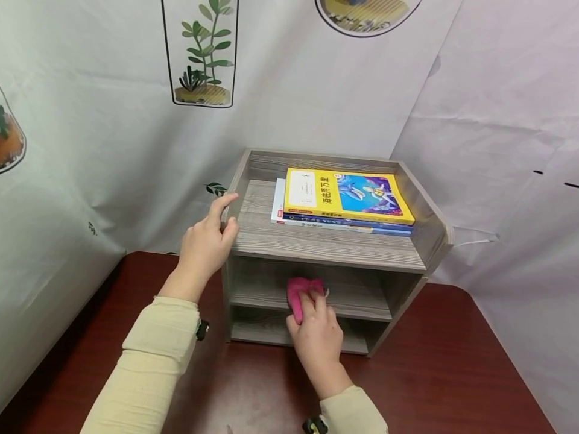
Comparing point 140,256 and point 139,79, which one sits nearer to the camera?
point 139,79

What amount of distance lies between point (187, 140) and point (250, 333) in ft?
1.60

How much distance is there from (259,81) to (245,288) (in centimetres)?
42.5

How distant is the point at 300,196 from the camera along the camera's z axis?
50.9 centimetres

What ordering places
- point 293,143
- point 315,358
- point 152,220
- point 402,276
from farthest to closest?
point 152,220, point 293,143, point 402,276, point 315,358

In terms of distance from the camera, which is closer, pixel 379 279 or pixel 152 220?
pixel 379 279

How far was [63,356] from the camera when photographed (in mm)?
521

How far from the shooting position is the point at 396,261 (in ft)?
1.45

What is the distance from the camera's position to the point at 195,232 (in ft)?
1.22

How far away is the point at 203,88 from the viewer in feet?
1.59

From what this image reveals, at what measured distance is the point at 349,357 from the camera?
62.3 centimetres

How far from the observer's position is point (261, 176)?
60.6 cm

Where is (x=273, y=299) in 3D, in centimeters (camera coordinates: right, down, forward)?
(-3.2, 17.5, 52.8)

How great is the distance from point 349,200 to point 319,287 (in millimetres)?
185

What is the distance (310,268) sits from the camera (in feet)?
1.98

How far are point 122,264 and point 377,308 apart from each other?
67.3cm

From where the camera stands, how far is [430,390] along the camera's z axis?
0.57m

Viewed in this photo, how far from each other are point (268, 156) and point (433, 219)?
33.3 centimetres

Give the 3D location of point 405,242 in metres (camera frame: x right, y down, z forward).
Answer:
(0.193, 0.047, 0.485)

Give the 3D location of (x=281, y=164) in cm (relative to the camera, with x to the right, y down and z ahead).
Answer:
(-1.7, -12.5, 59.3)

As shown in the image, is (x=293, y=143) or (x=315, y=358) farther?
(x=293, y=143)

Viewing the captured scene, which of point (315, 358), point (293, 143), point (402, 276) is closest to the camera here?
point (315, 358)

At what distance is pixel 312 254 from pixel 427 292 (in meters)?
0.53
